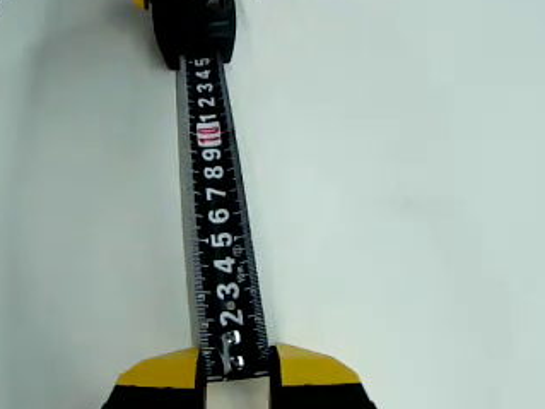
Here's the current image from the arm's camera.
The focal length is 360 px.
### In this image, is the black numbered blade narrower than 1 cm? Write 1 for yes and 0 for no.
0

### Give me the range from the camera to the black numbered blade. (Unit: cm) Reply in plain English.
11.5 cm.

